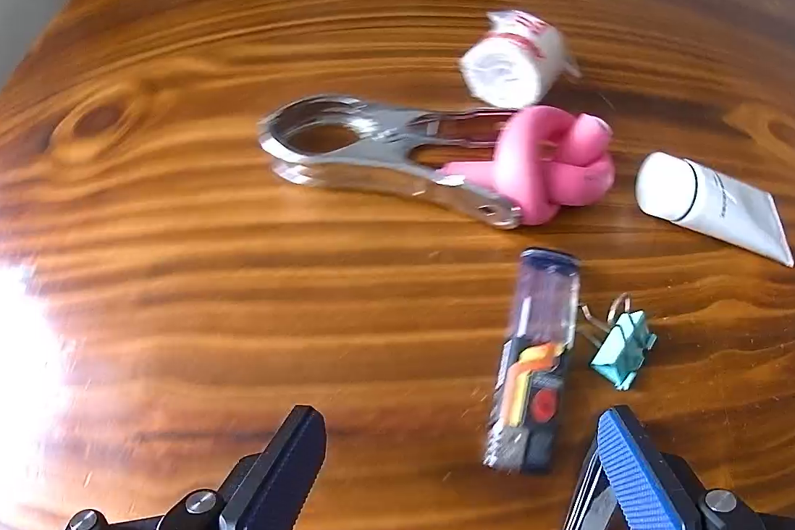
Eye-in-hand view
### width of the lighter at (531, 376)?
2.2 centimetres

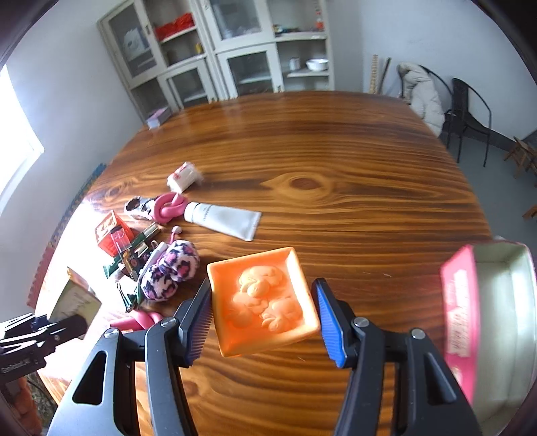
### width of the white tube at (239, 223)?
3.6 centimetres

